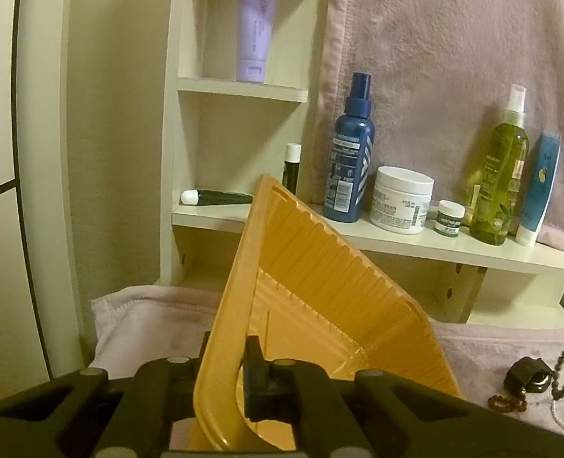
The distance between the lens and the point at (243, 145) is 45 centimeters.
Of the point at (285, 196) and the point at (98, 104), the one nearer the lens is the point at (285, 196).
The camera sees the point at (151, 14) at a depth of 40 centimeters.
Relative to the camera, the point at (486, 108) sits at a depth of 41 centimeters.
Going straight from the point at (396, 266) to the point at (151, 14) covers 43 centimeters.
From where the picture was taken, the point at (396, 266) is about 49 centimeters away.
